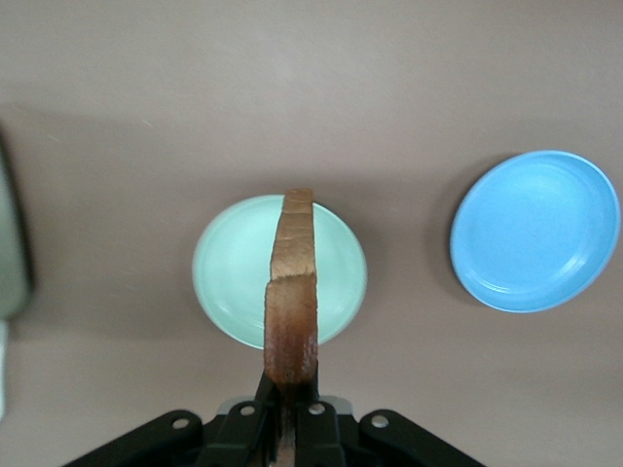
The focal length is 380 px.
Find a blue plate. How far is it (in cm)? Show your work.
Position in the image: (534, 231)
Endpoints: (472, 294), (598, 168)
Size in the image = sqrt((598 - 472)^2 + (294 - 168)^2) = 178 px
True size ≈ 20.0 cm
Depth = focal length * true size / size in the image = 380 * 20.0 / 178 = 42.7 cm
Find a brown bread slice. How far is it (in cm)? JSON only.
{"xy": [291, 292], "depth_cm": 12.9}
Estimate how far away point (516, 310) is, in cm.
46.6
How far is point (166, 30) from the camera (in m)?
0.39
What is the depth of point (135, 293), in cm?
47.2
